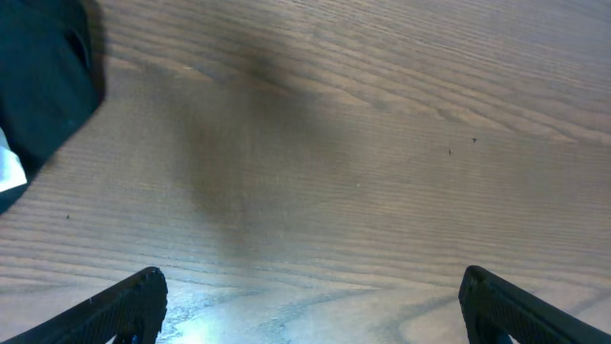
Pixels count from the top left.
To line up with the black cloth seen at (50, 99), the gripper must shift left.
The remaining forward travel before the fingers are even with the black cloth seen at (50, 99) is 15 cm.
